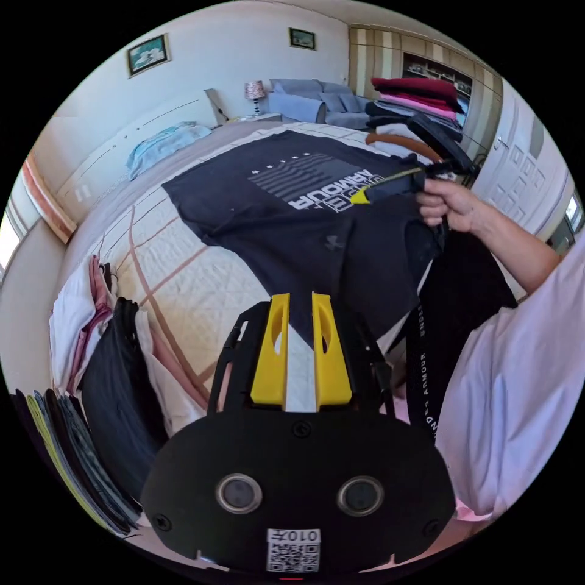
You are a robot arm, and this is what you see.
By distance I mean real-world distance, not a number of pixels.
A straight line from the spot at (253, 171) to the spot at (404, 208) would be 0.42 m long.
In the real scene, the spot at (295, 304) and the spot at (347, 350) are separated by 0.14 m, point to point.
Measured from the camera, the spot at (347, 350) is 0.08 m away.
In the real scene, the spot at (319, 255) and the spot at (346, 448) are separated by 0.24 m, point to point.
